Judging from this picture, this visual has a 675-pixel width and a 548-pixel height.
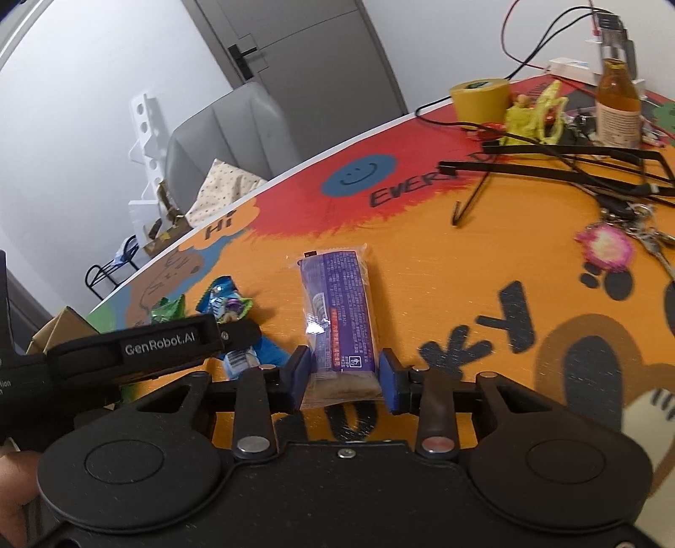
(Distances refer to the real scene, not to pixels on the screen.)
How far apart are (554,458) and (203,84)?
77.34 inches

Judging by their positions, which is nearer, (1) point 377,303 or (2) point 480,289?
(2) point 480,289

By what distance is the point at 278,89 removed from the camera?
154.1 cm

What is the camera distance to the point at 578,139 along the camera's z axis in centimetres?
23.4

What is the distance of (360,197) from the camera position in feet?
1.061

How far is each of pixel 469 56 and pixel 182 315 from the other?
44.09 inches

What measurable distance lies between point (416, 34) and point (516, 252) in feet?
4.464

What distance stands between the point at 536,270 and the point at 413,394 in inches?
5.42

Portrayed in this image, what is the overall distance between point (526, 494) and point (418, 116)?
0.485 metres

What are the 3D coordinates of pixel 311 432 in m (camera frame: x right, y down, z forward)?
(-0.020, 0.090, 0.167)

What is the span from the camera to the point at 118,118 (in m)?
1.346

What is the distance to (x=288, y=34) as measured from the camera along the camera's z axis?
1343 mm

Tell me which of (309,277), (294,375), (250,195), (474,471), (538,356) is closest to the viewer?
(474,471)

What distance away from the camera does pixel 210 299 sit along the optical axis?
0.256 meters

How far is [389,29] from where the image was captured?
4.076 feet

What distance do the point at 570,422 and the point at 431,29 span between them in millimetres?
1351

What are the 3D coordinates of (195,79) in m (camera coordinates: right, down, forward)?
(-0.856, -1.124, 1.369)

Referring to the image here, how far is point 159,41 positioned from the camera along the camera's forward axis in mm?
1151

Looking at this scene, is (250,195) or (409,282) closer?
(409,282)

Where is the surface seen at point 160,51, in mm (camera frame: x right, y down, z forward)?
(-1046, -1276, 1194)

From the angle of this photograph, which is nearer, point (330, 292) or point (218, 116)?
point (330, 292)

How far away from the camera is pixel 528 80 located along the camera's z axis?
0.413 m

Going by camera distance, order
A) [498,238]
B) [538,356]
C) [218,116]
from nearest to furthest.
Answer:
[538,356], [498,238], [218,116]
